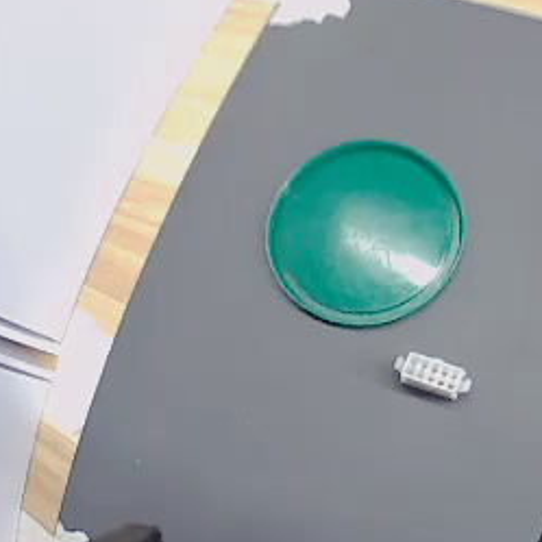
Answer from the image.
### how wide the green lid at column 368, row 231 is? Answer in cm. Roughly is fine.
It measures about 9 centimetres.

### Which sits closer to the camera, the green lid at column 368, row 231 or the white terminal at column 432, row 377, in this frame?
The white terminal sits closer.

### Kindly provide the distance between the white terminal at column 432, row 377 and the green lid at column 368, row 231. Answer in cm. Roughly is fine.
They're about 7 centimetres apart.

